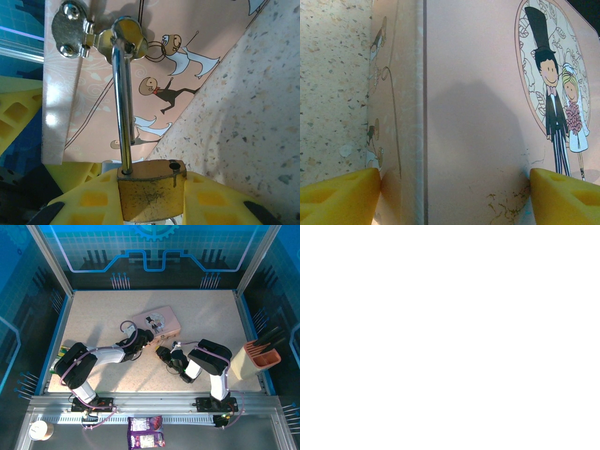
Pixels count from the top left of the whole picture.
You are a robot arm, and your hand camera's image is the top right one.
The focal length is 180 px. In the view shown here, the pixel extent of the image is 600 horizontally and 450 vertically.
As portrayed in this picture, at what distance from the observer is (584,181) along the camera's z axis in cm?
7.5

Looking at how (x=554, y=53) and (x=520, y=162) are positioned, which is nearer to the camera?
(x=520, y=162)

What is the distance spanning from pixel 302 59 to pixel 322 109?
0.03 metres

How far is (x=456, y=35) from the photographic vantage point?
81 millimetres

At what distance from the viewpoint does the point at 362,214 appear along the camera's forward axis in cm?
7.7

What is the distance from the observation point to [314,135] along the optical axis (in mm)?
111

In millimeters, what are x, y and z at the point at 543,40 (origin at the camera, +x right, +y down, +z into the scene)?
(65, -50, 125)

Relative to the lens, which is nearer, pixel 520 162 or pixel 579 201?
pixel 579 201

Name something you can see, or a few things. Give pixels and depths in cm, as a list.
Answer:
- pink rectangular cartoon tin (473, 93): 8.2 cm

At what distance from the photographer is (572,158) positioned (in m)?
0.12

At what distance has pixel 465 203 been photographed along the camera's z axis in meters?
0.07

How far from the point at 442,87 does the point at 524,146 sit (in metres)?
0.06

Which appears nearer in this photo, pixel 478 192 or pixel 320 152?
pixel 478 192

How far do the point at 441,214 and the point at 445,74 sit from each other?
0.05 metres

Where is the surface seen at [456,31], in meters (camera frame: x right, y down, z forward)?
(0.003, -0.036, 0.081)

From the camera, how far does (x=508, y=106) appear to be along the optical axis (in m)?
0.09

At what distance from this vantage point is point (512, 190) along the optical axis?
8.6 cm

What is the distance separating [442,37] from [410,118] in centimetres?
3.7
